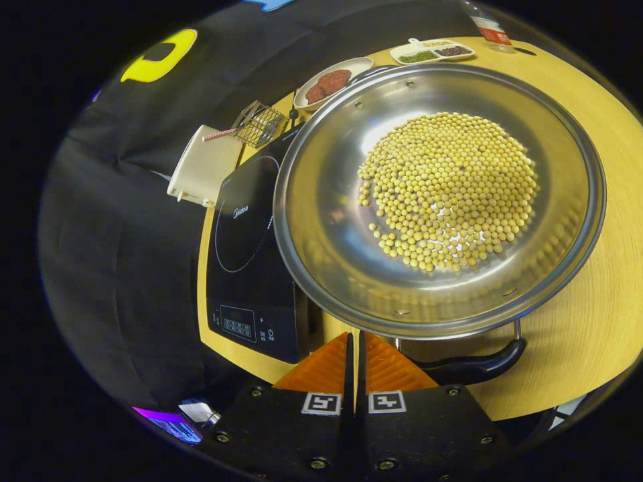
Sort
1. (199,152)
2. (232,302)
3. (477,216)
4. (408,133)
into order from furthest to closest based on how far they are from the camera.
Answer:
(199,152) > (232,302) > (408,133) > (477,216)

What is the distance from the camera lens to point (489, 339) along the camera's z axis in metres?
0.115

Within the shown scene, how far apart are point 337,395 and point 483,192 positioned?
185mm

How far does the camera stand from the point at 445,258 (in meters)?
0.148

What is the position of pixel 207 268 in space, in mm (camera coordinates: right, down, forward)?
(-223, 57, 374)

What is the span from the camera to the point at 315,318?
0.772ft

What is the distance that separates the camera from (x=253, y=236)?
271 millimetres

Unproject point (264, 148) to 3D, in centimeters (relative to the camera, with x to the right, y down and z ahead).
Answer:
(-9.8, -17.0, 31.3)

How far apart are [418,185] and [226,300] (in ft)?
1.023

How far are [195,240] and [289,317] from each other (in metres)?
0.963

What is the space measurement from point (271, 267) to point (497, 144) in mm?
275

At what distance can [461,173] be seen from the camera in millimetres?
150

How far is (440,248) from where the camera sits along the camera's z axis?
153mm

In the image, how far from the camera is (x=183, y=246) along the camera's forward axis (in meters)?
0.952

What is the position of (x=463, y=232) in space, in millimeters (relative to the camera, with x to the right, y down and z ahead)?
(111, -8, 143)

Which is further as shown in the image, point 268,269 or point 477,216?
point 268,269

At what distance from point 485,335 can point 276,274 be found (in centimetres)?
21.3

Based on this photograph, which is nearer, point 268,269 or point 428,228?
point 428,228

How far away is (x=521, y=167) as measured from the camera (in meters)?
0.111

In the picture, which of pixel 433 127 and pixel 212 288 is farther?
pixel 212 288

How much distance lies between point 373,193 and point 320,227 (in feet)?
0.223

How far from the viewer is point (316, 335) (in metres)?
0.231

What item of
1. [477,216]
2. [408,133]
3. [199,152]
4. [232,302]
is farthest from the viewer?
[199,152]
